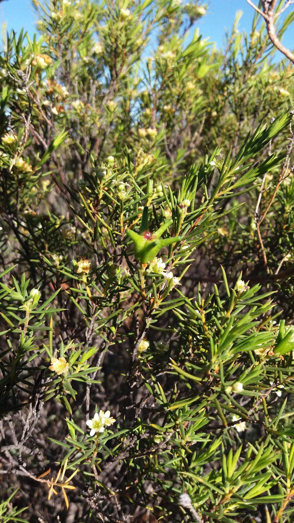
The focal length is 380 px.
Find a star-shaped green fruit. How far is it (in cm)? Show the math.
Location: (149, 239)
Endpoints: (136, 259), (168, 220)
Apparent size = √((168 − 136)² + (259 − 220)²) = 50 px
Actual size ≈ 1.9 cm
Distance from the camera = focal length × actual size / apparent size = 380 × 1.9 / 50 = 14.4 cm
